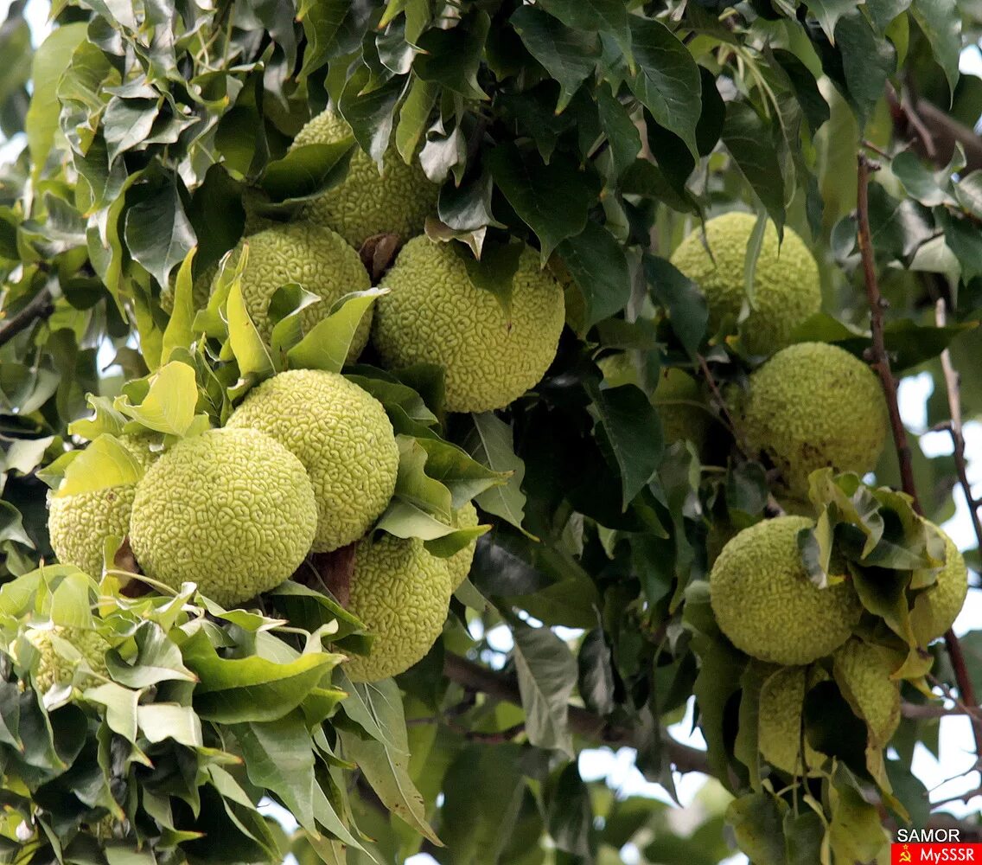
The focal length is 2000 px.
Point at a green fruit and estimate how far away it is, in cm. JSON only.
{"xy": [468, 325], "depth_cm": 124.6}
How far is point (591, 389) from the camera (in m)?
1.337
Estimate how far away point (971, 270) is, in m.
1.498
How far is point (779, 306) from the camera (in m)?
1.596
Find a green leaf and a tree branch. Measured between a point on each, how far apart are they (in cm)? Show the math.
Green leaf: at (251, 682), depth: about 104.6 cm
Tree branch: at (877, 330), depth: about 150.8 cm
Gap across the image: about 46.6 cm
Depth gap = 150.8 - 104.6 = 46.2 cm
Straight-line distance = sqrt(gap across the image^2 + depth gap^2) = sqrt(46.6^2 + 46.2^2) = 65.6 cm
